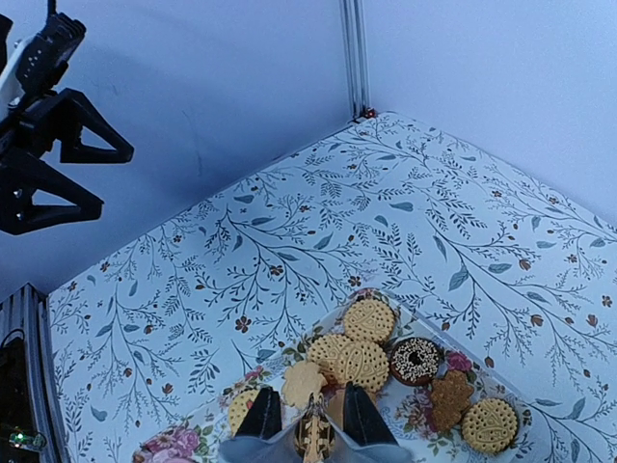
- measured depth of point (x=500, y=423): 8 in.
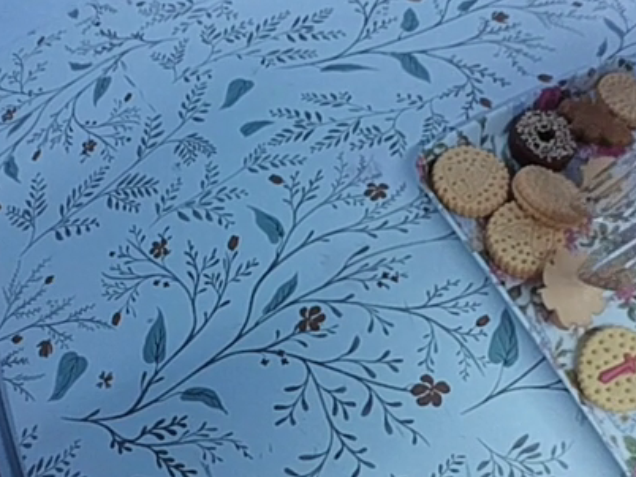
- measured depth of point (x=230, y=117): 15 in.
